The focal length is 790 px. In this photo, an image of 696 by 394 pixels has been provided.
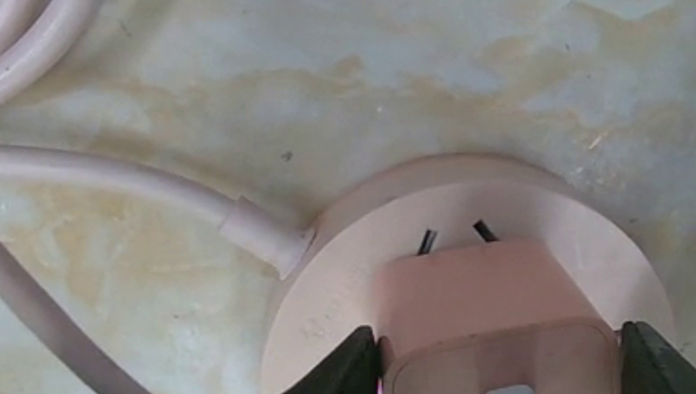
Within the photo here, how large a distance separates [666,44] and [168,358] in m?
0.15

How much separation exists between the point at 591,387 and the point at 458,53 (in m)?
0.09

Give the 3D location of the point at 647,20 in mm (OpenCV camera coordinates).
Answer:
(75, -45, 189)

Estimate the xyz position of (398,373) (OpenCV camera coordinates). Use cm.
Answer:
(0.9, 2.9, 13.0)

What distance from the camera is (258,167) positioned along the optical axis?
0.647 ft

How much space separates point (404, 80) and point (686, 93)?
0.241 feet

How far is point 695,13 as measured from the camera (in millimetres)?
189

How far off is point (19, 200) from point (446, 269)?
4.05 inches

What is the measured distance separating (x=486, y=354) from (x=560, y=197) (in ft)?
0.18

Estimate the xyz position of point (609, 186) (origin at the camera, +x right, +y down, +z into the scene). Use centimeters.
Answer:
(6.9, -0.3, 19.9)

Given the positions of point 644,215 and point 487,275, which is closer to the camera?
point 487,275

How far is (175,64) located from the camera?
0.628ft

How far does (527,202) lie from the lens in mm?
170

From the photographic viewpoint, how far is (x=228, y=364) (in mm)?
210

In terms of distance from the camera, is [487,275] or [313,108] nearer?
[487,275]

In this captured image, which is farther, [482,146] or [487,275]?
[482,146]

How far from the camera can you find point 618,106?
194 mm

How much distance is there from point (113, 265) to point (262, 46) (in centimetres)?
6.4

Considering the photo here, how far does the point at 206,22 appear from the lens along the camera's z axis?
18.9cm

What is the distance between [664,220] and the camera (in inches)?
7.95

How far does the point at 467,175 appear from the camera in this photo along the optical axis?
0.17 meters
